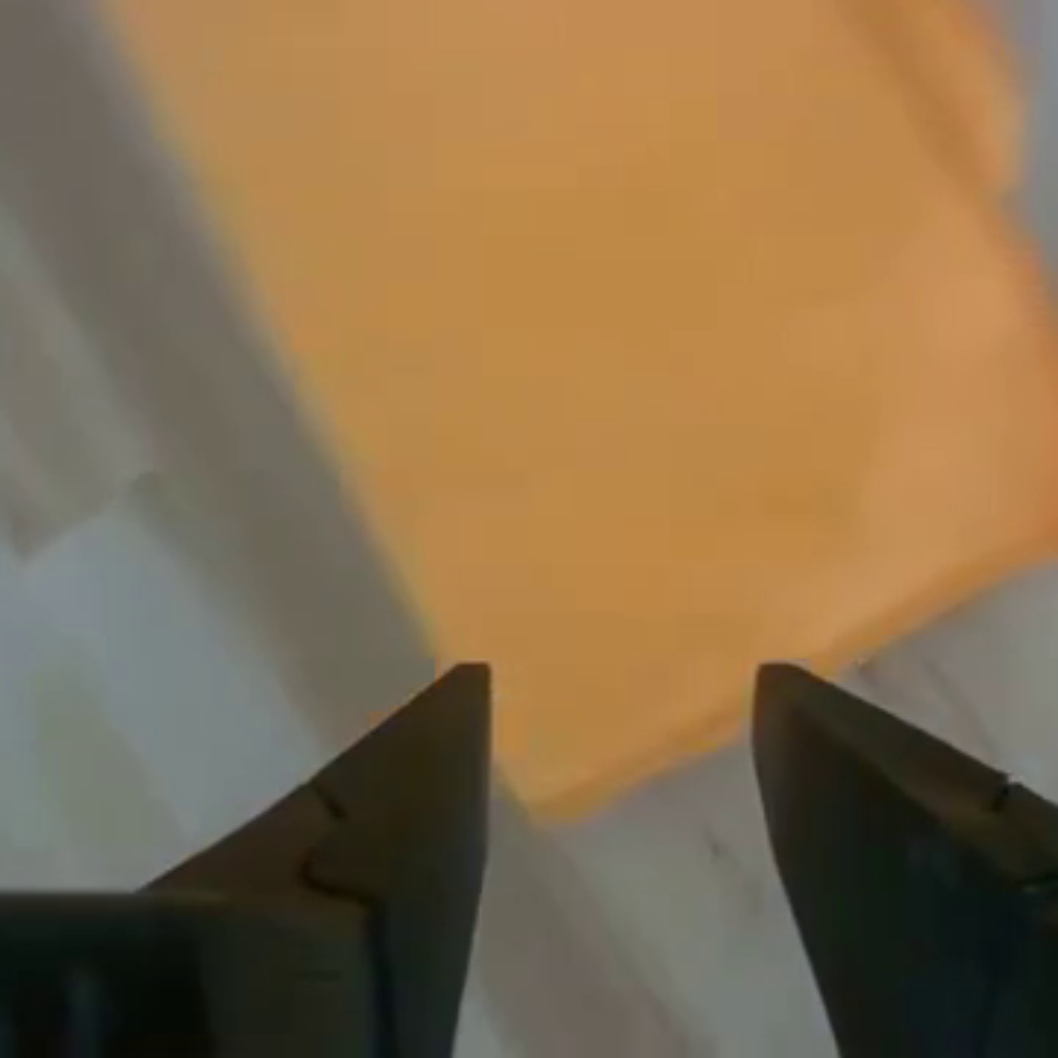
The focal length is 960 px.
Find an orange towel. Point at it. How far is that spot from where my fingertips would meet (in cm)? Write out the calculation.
Where the fingertips would meet: at (624, 698), depth ≈ 10.9 cm
Orange towel: at (636, 268), depth ≈ 20.2 cm
Ahead = object depth − fingertip depth = 20.2 − 10.9 = 9.3 cm
Right of the fingertips ≈ 1.2 cm
Down from the fingertips ≈ -7.5 cm
Distance = √(ahead² + right² + down²) = √(9.3² + 1.2² + (-7.5)²) = 12.0 cm
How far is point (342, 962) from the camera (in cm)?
5.1
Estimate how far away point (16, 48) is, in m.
0.229
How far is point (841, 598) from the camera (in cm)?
19.7
